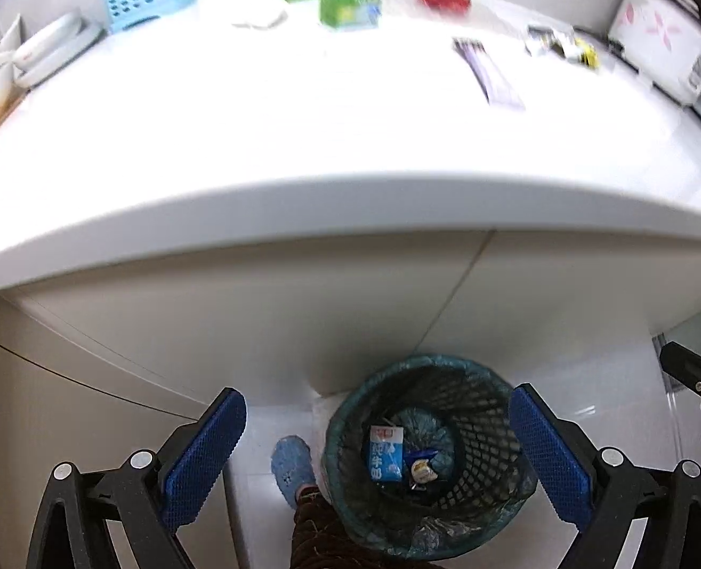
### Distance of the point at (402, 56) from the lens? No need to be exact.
Roughly 0.19 m.

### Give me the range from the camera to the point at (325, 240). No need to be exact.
Roughly 0.20 m.

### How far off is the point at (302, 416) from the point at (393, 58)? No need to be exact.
Roughly 0.87 m.

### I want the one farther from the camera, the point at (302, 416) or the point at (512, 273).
The point at (302, 416).

